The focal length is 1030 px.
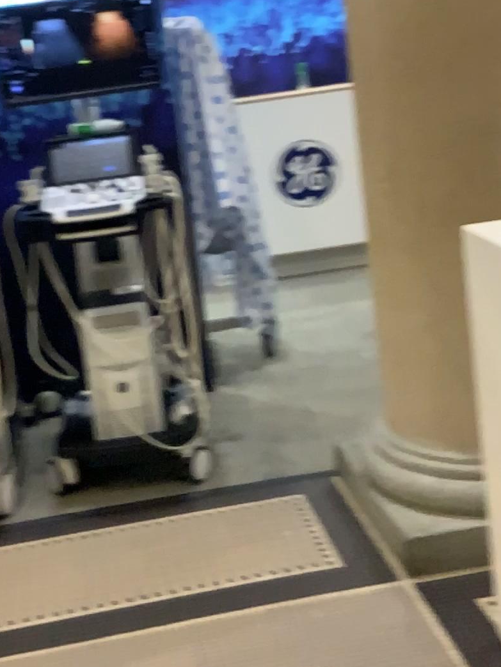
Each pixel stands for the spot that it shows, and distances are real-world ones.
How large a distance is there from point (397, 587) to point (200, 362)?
1805mm

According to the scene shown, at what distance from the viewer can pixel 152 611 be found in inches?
111

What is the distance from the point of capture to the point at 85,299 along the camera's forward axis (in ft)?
11.7

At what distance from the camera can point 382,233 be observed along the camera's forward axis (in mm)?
2842

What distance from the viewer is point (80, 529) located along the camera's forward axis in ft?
10.9

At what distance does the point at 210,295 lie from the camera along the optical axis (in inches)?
178

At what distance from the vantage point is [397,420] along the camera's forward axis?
9.88ft

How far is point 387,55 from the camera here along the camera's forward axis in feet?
8.69

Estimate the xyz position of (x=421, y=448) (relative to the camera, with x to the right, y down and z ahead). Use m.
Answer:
(0.48, 0.32, 3.01)

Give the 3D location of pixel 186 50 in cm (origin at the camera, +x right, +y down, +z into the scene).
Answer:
(-26, -115, 410)

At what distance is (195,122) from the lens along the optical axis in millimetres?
4184

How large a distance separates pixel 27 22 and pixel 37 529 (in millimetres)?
1684

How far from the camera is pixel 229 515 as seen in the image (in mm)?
3326

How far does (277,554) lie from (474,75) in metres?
1.45

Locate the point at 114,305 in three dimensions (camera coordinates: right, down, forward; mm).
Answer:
(-483, -101, 3641)
